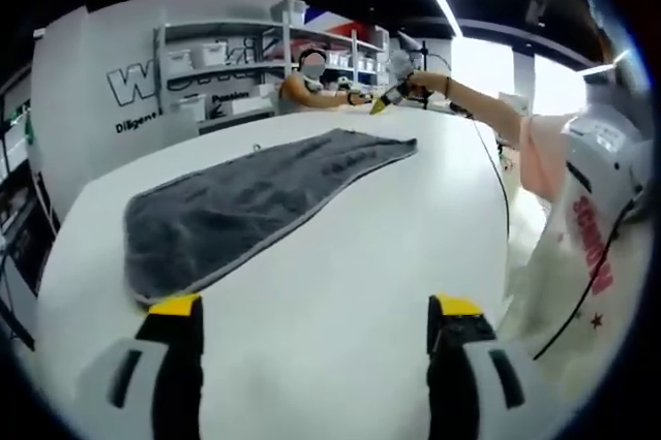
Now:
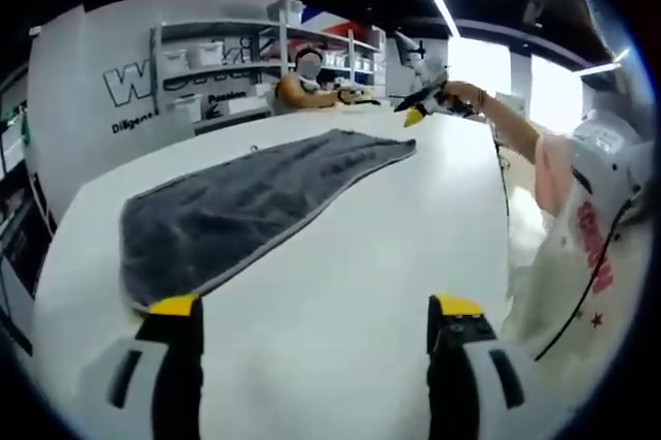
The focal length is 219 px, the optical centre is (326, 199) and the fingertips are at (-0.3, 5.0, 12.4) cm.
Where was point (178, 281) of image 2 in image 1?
[180, 274]
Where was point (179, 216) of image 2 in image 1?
[182, 213]
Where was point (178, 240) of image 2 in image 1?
[181, 235]
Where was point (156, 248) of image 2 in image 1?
[160, 244]
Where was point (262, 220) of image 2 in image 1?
[263, 217]
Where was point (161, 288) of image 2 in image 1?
[164, 282]
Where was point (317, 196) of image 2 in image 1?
[317, 194]
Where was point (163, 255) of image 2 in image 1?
[167, 250]
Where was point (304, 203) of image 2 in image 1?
[304, 201]
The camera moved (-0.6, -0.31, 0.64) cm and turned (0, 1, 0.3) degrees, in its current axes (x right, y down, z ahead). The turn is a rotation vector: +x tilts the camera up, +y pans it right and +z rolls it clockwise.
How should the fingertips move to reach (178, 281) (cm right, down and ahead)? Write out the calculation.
In image 1: (180, 274)
Lens distortion: too large to triangulate
Depth by eye ≈ 18.0 cm
Right of the camera ≈ -15.7 cm
Down from the camera ≈ 8.6 cm
Offset = (right, down, depth) - fingertips = (-15.7, 8.6, 18.0) - (-0.3, 5.0, 12.4) = (-15.4, 3.6, 5.6) cm
Between the fingers? no
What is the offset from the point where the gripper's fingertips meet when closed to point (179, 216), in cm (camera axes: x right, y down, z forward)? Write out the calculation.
In image 1: (182, 213)
Lens distortion: too large to triangulate
Depth by eye ≈ 27.7 cm
Right of the camera ≈ -22.3 cm
Down from the camera ≈ 2.5 cm
Offset = (right, down, depth) - fingertips = (-22.3, 2.5, 27.7) - (-0.3, 5.0, 12.4) = (-22.0, -2.5, 15.3) cm
Between the fingers? no
